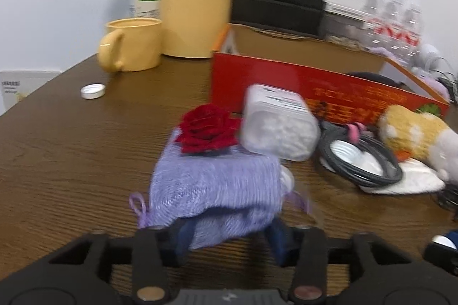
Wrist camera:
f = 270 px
To end up at the purple knitted pouch, should the loose cap seen at (93, 90) be nudged left or right?
(A) right
(B) left
A
For the loose cap seen at (93, 90), the stationary target, which direction must the open red cardboard box seen at (322, 86) be moved horizontally in the image?
(A) right
(B) left
B
quick one: does the yellow mug move right or left to get to the plush hamster?
(A) right
(B) left
A
